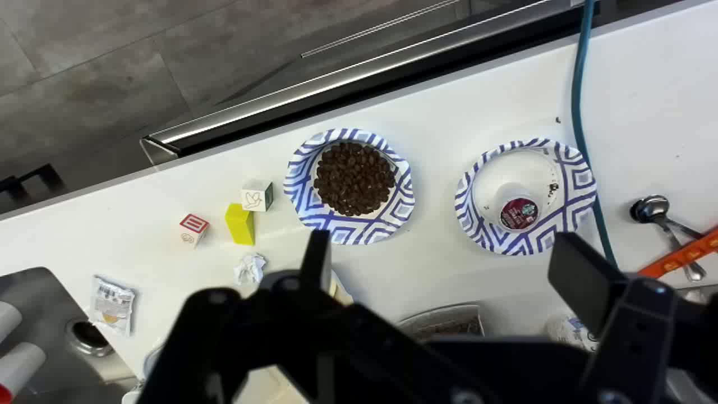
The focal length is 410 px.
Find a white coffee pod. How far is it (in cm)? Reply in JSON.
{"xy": [519, 213], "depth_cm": 44.9}
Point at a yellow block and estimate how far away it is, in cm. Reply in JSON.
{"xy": [240, 225], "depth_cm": 50.7}
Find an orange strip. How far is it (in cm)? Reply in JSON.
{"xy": [681, 256], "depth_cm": 47.5}
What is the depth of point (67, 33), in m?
1.235
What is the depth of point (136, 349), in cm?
68.2
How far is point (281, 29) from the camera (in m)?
1.161
